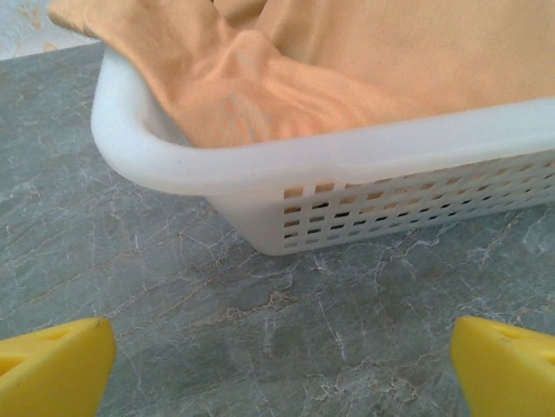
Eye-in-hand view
Q: The gripper must shift which way to line up with the basket at column 411, row 193, left or right?
A: right
Q: How far forward along the approach axis does the basket at column 411, row 193 sit relative to the gripper's fingertips, in cm? Roughly is fine.
A: 6
